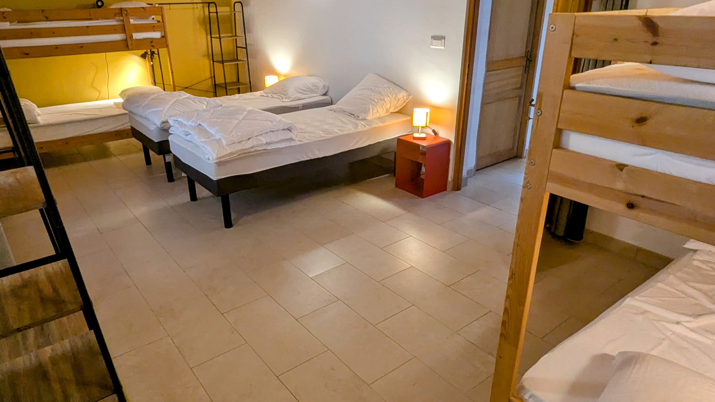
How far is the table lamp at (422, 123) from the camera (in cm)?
401.0
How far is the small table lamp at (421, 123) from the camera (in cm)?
401.0
